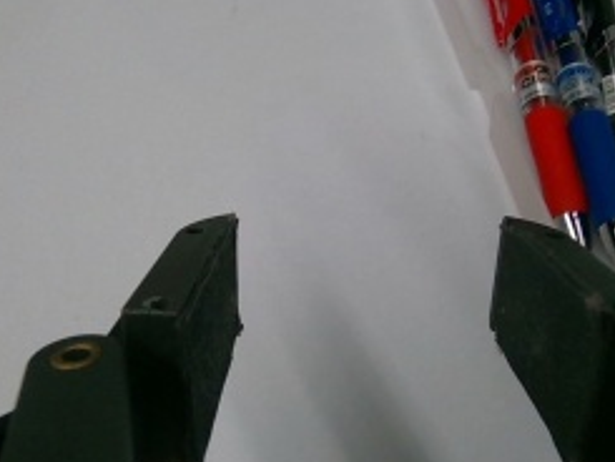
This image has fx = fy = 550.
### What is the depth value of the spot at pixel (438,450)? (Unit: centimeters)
13.9 centimeters

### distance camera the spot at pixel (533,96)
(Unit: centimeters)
17.1 centimeters

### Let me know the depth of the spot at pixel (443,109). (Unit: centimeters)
18.9 centimeters

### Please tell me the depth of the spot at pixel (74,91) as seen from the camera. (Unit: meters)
0.220 meters

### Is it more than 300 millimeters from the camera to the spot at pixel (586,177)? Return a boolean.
false

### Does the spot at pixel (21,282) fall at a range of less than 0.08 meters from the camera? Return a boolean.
false

